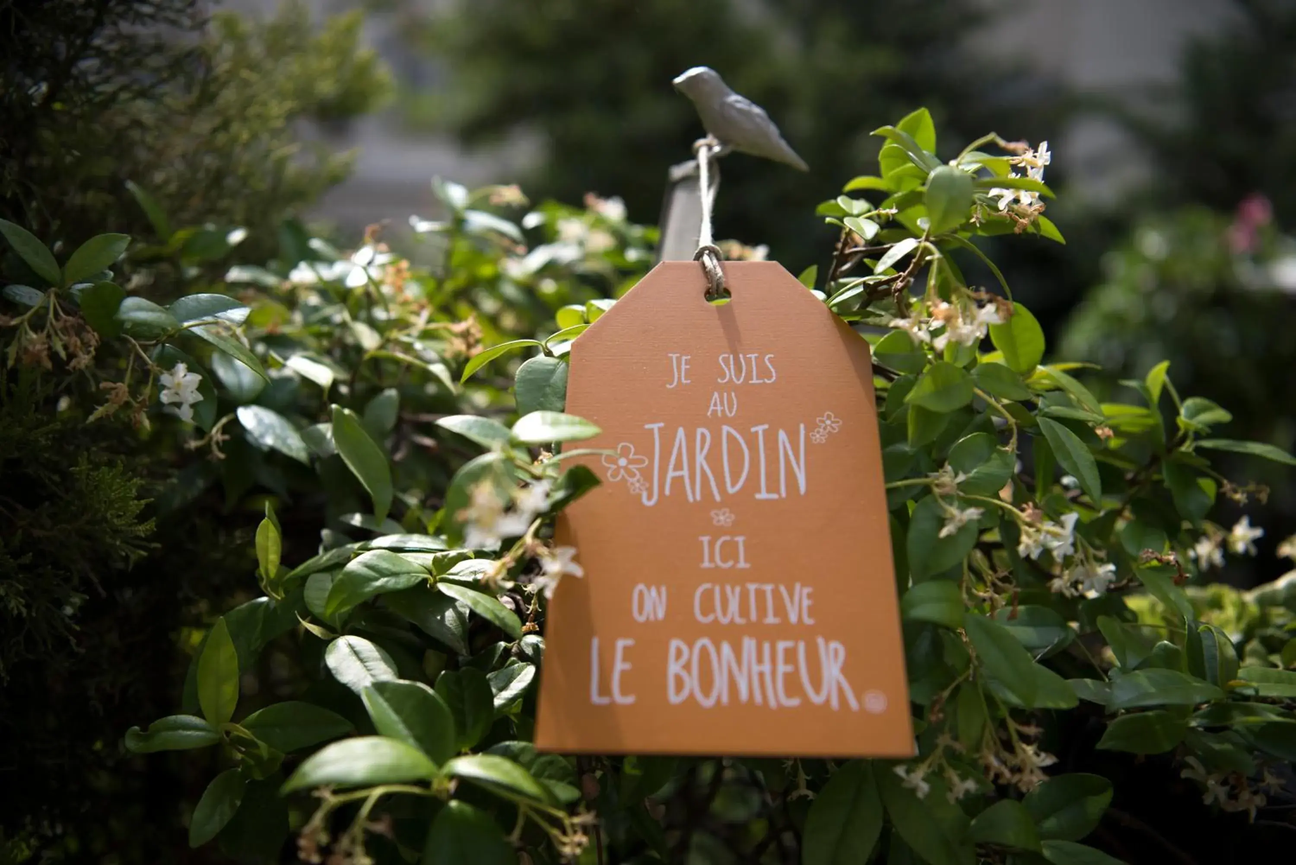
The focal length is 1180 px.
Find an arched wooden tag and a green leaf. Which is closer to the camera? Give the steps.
Arched wooden tag: at (726, 535), depth ≈ 44.4 cm
Green leaf: at (362, 764), depth ≈ 37.5 cm
Depths: 37.5 < 44.4
Answer: green leaf
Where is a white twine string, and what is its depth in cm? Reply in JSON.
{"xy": [705, 228], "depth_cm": 52.7}
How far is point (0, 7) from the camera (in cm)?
56.9
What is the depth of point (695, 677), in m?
0.419
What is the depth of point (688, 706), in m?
0.414
